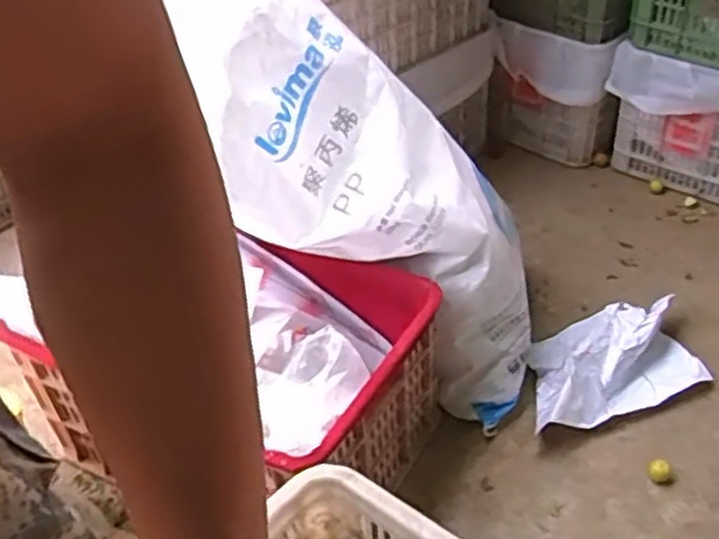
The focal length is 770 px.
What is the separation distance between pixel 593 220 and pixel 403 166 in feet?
2.552

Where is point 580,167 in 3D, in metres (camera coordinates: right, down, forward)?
(0.539, -0.249, 1.820)

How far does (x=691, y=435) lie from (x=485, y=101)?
1.022 metres

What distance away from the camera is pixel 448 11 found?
63.51 inches

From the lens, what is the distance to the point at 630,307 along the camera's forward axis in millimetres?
1353

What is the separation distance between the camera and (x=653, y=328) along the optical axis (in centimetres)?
134.0

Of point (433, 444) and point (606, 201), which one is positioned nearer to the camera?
point (433, 444)

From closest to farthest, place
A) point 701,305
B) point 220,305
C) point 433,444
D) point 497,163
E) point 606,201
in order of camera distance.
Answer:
point 220,305
point 433,444
point 701,305
point 606,201
point 497,163

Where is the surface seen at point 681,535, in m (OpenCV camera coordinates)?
(0.471, 0.392, 1.083)

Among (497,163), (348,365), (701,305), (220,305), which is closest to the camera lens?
(220,305)

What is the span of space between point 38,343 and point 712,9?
4.498 ft

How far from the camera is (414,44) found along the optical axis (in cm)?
155.4

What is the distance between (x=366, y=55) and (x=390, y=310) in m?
0.387

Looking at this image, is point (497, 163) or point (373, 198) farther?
point (497, 163)

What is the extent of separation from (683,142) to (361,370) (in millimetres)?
1061

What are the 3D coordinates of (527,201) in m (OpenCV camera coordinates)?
(0.402, -0.163, 1.801)

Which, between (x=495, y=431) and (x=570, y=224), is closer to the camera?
(x=495, y=431)

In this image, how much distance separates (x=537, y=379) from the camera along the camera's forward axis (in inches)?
52.37

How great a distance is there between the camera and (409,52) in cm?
154.2

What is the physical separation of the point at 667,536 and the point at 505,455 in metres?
0.272

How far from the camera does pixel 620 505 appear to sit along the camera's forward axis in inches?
44.17

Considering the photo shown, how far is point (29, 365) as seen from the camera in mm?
1166

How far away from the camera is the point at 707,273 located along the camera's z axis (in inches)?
60.85
